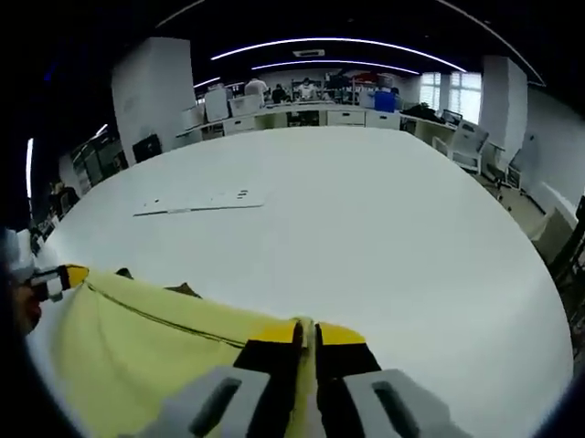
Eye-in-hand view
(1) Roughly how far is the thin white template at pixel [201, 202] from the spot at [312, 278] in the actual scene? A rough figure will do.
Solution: about 23cm
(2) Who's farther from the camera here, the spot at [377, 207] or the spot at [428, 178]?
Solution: the spot at [428, 178]
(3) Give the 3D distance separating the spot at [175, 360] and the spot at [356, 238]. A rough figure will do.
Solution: about 20cm
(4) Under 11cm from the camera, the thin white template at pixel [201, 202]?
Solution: no
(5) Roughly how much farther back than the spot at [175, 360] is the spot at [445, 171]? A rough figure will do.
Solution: about 24cm
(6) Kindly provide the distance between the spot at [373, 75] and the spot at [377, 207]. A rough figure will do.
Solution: about 629cm
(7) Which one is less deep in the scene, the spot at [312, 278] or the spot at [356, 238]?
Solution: the spot at [312, 278]
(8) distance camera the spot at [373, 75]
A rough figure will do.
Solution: about 397cm
